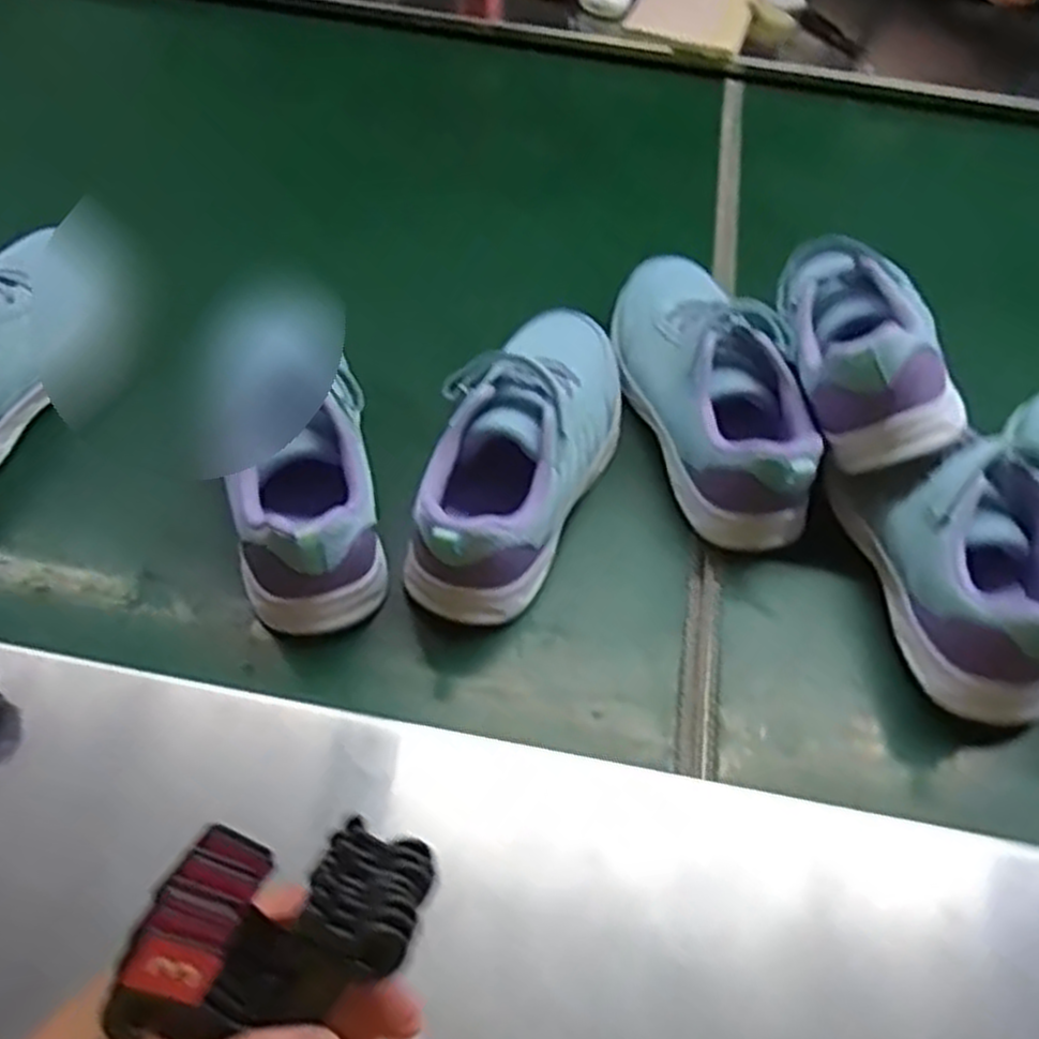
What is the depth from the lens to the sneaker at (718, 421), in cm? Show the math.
Edges: (663, 255), (778, 548)
Physical span across the line of sight ≈ 20.7 cm
Span in pixels = √((778 - 663)² + (548 - 255)²) = 315 px
Focal length ≈ 860 px
Distance = focal length · physical span / span in pixels = 860 · 20.7 / 315 = 56.5 cm
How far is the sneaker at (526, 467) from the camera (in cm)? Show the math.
Edges: (557, 310), (476, 626)
Physical span across the line of sight ≈ 19.9 cm
Span in pixels = √((557 - 476)² + (626 - 310)²) = 326 px
Distance = focal length · physical span / span in pixels = 860 · 19.9 / 326 = 52.5 cm
